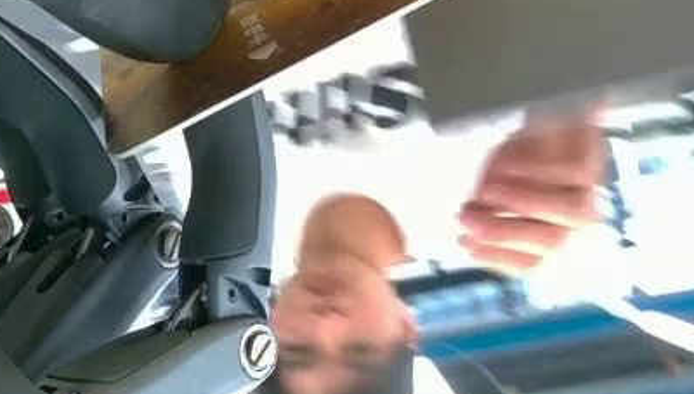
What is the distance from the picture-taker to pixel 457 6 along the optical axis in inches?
13.54

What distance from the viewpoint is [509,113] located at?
345mm

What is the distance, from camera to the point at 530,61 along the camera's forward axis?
346 mm

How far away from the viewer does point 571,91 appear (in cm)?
34.8
